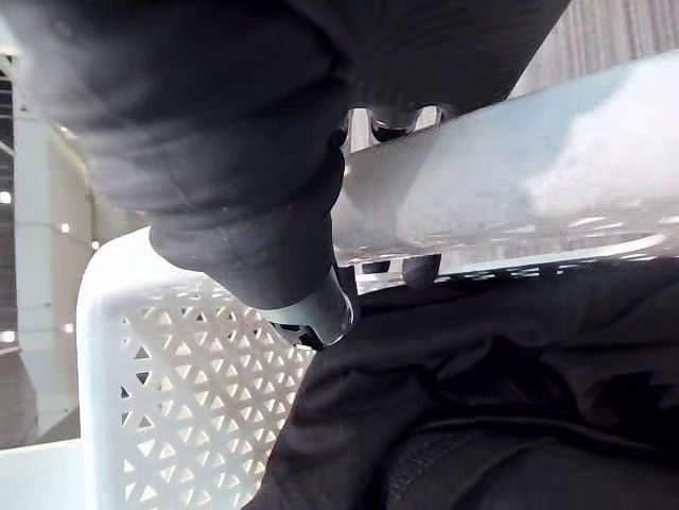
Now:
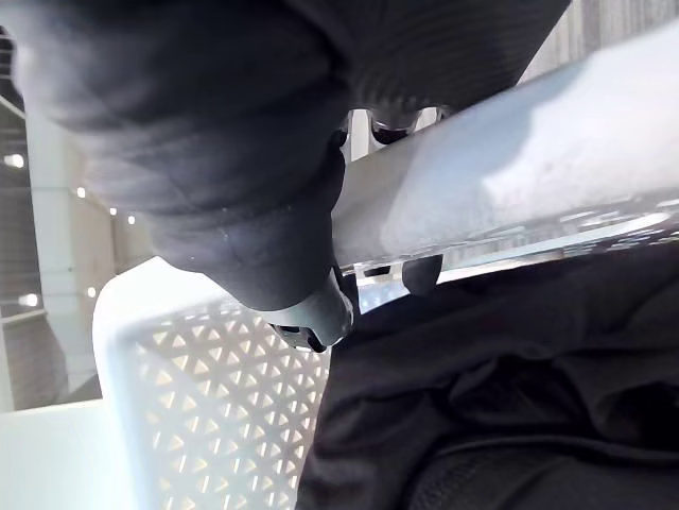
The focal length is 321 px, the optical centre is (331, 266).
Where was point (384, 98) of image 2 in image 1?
on the gripper
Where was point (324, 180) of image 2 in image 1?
on the gripper
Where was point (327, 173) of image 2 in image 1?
on the gripper
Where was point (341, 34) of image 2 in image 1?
on the gripper
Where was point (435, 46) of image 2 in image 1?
on the gripper
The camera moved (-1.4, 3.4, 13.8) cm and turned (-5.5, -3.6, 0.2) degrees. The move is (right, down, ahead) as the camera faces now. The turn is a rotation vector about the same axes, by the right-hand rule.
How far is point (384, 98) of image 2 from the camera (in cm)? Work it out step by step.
In image 1: it moves with the camera, so can't triangulate
Depth ≈ 7.5 cm
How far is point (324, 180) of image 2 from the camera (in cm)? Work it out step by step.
In image 1: it moves with the camera, so can't triangulate
Depth ≈ 6.5 cm
